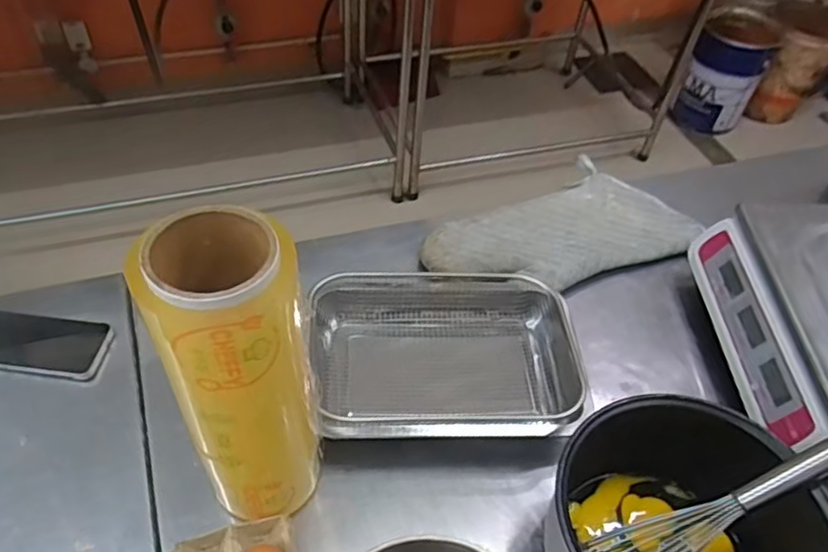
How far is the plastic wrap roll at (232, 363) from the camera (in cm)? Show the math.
Edge pixels: (192, 211), (293, 514)
Actual size: about 26.1 cm
Size in the image = sqrt((293 - 192)^2 + (514 - 211)^2) = 319 px
Focal length: about 630 px
Depth = focal length * actual size / size in the image = 630 * 26.1 / 319 = 51.5 cm
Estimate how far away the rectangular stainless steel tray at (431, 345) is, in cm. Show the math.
Edge pixels: (311, 358), (581, 354)
Actual size: about 31.2 cm
Size in the image = sqrt((581 - 311)^2 + (358 - 354)^2) = 270 px
Depth = focal length * actual size / size in the image = 630 * 31.2 / 270 = 72.8 cm
